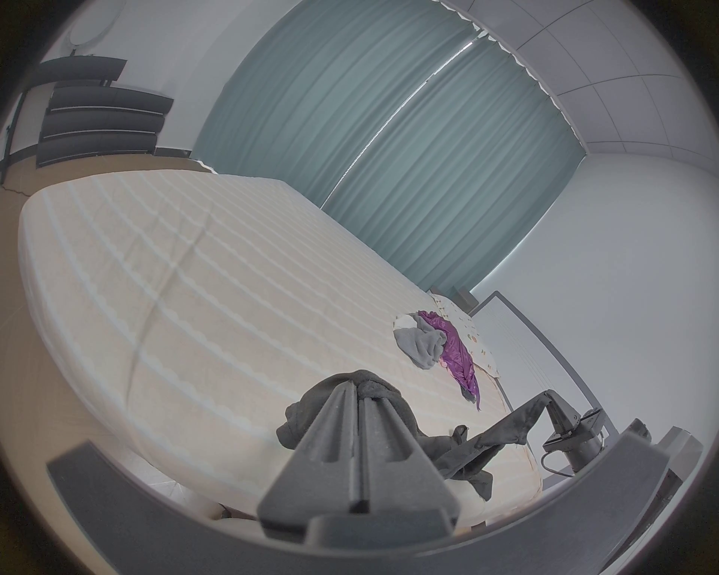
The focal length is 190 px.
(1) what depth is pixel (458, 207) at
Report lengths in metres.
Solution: 1.543 m.
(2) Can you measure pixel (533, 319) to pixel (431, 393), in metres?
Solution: 1.159 m.
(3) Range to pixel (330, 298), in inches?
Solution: 22.4 in.
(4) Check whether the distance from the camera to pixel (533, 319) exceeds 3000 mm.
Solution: Nope.
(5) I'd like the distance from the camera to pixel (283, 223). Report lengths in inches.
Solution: 29.1 in.
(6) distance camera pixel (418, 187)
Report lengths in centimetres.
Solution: 150.3 cm.
